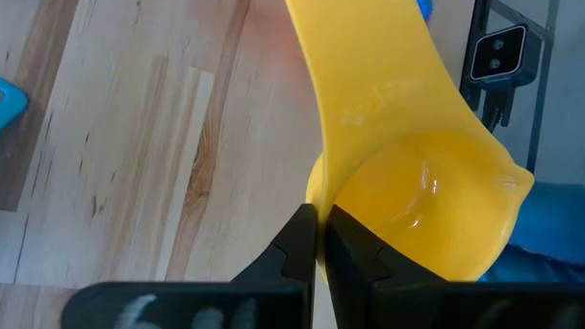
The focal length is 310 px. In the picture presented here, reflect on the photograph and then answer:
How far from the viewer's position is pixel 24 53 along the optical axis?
17.8 centimetres

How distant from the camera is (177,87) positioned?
209 millimetres

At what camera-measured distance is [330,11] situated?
0.260 feet

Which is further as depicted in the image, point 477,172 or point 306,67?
point 306,67

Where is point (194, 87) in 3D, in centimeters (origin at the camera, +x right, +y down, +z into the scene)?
(-6.7, -5.3, 21.3)

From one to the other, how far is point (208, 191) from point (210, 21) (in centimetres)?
11.9

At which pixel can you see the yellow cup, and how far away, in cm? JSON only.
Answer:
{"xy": [416, 211], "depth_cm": 13.2}

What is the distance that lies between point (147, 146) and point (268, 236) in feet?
0.34

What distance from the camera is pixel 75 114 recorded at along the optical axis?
18.7cm

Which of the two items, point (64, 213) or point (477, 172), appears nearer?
point (477, 172)

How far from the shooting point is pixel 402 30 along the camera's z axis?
0.267ft

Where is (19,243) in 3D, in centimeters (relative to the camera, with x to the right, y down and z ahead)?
(-15.7, 4.6, 17.7)

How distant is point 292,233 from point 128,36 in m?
0.19

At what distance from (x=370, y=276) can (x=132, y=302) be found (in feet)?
0.14

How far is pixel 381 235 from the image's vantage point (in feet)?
0.43

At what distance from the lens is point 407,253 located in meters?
0.13

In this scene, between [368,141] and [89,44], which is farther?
[89,44]

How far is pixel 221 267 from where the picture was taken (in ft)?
0.72
